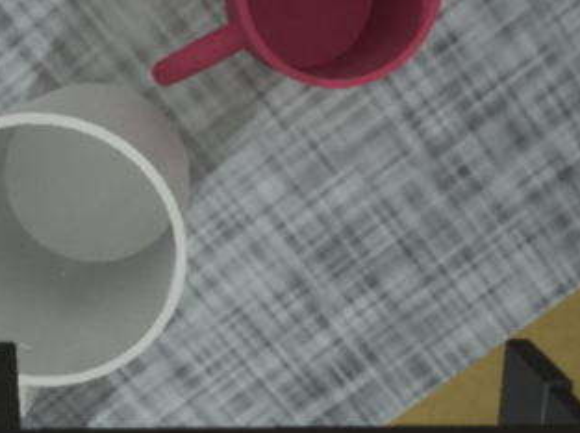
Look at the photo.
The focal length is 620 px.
how far away is the spot at x=119, y=374 from the camera in this shot
[m] Answer in JSON. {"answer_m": 0.309}
Estimate the camera's range to the mug at pixel x=50, y=234. [m] Answer in JSON. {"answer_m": 0.279}
I want to know how far the spot at x=493, y=91 is from the camera. [m] Answer in JSON. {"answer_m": 0.295}
